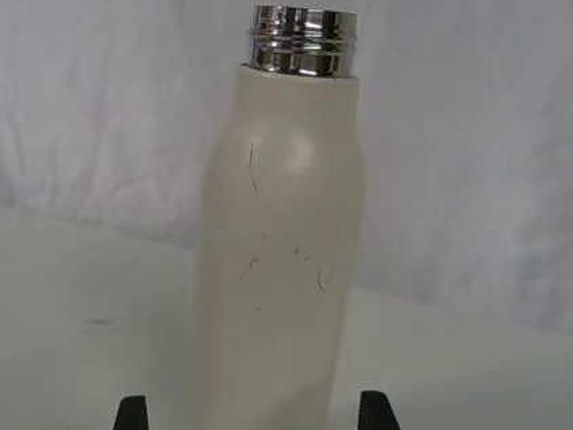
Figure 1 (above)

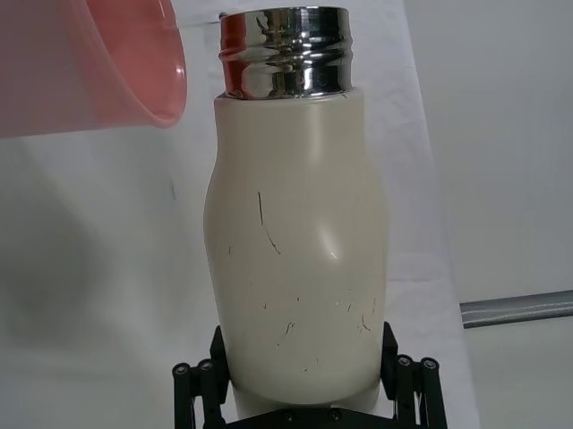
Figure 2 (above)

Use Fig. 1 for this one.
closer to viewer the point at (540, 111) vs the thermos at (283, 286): The thermos at (283, 286).
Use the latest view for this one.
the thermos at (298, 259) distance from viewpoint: 0.120 m.
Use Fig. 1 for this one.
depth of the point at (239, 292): 0.200 m.
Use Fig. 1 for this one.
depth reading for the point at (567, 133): 0.484 m.
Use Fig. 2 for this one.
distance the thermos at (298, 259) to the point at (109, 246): 0.144 m.
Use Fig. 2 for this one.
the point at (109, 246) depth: 0.211 m.
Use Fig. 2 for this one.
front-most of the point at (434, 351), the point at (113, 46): The point at (113, 46).
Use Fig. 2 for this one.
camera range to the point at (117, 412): 0.191 m.
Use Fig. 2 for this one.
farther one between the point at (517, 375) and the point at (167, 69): The point at (517, 375).
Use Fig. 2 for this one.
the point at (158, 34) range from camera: 0.134 m.
